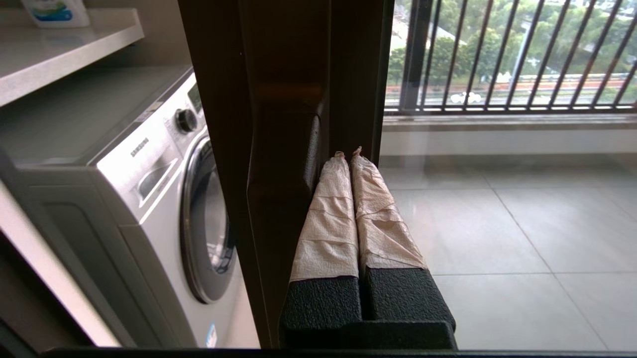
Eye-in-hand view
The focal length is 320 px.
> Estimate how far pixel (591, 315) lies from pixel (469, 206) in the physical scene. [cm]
Close to 68.9 centimeters.
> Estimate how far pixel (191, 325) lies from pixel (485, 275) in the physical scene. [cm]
Close to 121.6 centimeters.
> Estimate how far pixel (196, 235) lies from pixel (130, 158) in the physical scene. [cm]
Close to 27.3 centimeters.
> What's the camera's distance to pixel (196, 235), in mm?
The depth is 775 millimeters.
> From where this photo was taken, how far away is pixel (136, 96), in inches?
Maybe 27.9 inches.
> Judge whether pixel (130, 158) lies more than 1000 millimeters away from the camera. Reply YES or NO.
NO.
